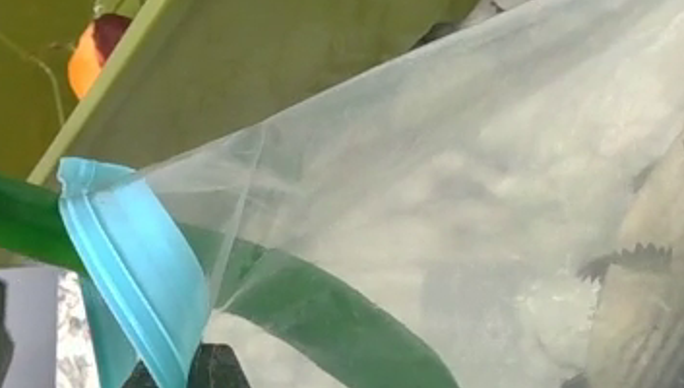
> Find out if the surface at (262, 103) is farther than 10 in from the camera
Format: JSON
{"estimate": true}
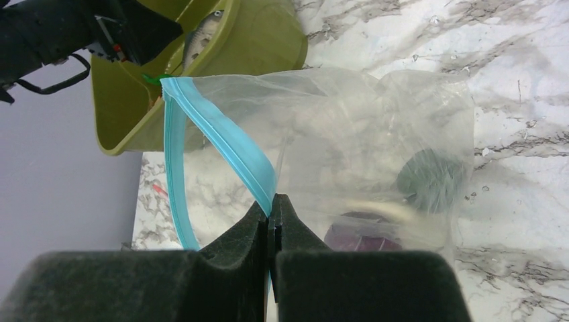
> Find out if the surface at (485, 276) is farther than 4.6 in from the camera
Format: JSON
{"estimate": true}
